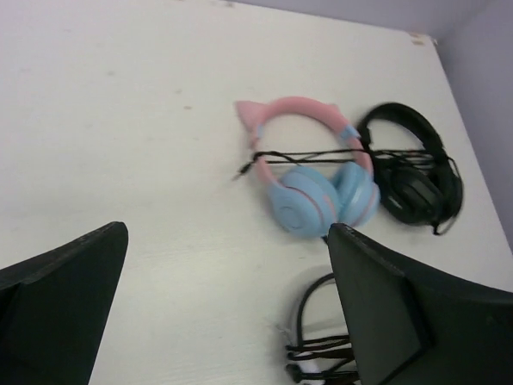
How far is the cat-ear headphones at 309,201 laterally from where the fingertips are? Answer: Just about 0.085 meters to the right.
Is the headband at 253,114 leftward or rightward of the gripper? Answer: right
Tell me the along-axis distance from the gripper's tips to the headband at 253,114. Answer: 0.294 meters ahead.
how far till the fingertips are even with the cat-ear headphones at 309,201 Answer: That'd be 0.152 meters.
